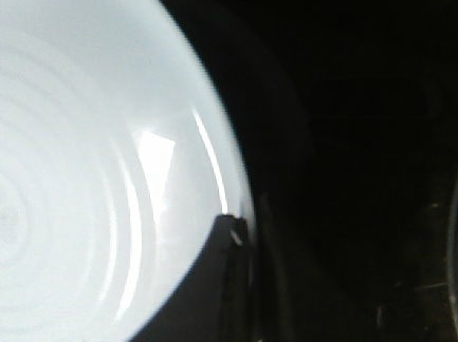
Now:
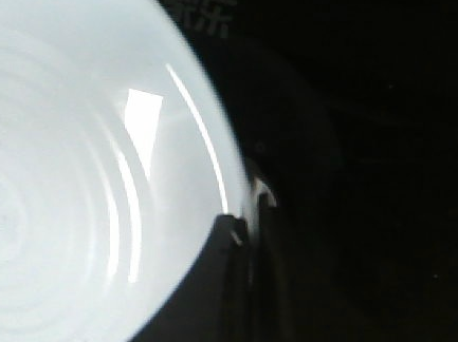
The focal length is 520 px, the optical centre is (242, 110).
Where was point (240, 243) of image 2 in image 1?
on the gripper
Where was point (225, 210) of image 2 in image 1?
moved
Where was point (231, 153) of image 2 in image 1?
moved
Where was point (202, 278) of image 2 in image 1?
on the gripper
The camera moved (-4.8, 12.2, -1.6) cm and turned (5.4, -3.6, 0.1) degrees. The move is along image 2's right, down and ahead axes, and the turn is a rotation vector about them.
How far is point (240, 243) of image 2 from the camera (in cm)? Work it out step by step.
Match in image 1: it moves with the camera, so can't triangulate
Depth ≈ 9.6 cm
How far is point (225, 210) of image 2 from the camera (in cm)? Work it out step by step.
Match in image 1: it moved, so can't triangulate
Depth ≈ 12.6 cm
